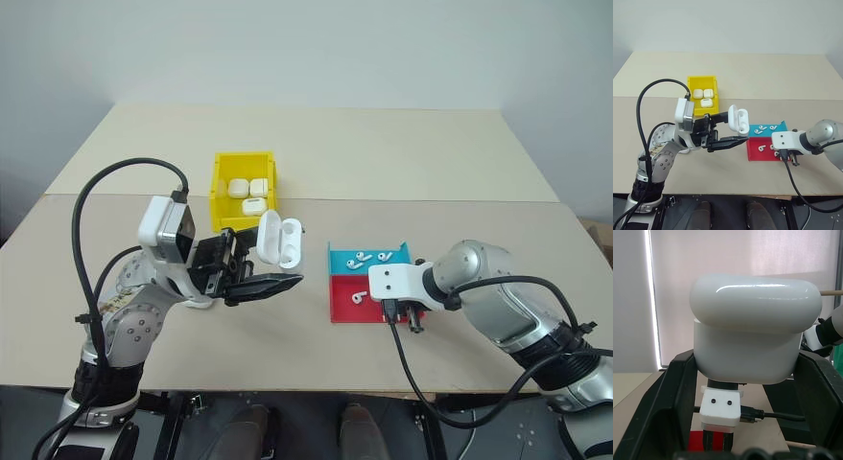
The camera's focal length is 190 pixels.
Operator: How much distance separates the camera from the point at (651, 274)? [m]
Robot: 0.910 meters.
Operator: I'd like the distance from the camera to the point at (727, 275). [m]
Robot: 0.075 meters.
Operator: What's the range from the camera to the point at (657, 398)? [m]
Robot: 0.063 meters.
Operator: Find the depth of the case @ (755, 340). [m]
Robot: 0.083 meters.
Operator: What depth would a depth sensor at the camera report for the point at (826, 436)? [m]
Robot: 0.064 meters.
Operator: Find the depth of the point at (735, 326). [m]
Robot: 0.076 meters.
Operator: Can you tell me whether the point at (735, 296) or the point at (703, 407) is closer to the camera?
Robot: The point at (735, 296).
